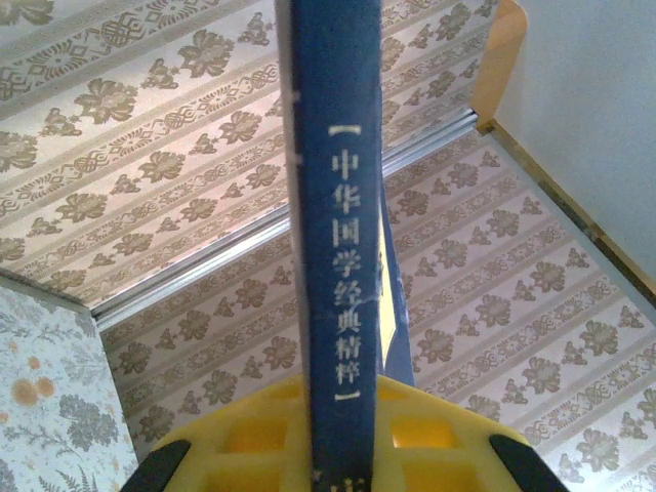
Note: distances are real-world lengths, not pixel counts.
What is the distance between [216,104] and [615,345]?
2.666 feet

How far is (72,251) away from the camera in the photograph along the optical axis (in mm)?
671

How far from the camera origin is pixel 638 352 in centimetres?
72.5

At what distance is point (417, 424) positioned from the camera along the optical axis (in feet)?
0.24

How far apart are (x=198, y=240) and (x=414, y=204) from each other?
18.59 inches

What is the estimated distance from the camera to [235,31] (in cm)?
50.1

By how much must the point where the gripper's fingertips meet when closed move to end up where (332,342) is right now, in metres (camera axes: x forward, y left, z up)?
(-0.045, 0.002, 0.023)

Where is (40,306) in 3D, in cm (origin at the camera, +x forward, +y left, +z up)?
(64.8, 47.7, -9.9)

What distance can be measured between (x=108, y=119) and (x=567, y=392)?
85.6 cm

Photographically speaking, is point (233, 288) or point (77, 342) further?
point (233, 288)

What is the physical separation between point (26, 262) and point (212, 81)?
0.42 m

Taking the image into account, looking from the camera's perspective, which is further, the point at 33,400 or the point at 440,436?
the point at 33,400

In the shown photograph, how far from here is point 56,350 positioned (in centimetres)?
63.2

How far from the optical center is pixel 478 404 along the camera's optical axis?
72.0 centimetres

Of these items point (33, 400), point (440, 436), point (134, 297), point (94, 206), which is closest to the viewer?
point (440, 436)

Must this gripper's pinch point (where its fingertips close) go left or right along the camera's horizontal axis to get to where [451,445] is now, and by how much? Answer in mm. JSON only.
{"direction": "right", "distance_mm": 18}

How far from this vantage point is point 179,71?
50.8cm

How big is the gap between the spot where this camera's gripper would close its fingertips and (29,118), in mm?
541

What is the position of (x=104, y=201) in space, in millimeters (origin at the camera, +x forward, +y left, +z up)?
(617, 354, 70)

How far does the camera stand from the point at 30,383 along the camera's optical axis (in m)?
0.55

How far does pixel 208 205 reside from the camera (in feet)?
2.48

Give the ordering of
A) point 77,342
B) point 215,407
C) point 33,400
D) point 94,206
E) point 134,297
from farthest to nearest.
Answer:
1. point 134,297
2. point 215,407
3. point 77,342
4. point 94,206
5. point 33,400

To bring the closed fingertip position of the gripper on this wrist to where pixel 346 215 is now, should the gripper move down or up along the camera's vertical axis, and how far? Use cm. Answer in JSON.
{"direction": "up", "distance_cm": 3.8}

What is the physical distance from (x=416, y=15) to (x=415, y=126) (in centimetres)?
28.1

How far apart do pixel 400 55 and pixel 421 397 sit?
2.306 ft

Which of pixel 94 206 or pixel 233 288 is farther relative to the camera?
pixel 233 288

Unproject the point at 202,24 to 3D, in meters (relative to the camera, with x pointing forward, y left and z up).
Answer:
(0.474, 0.155, 0.267)
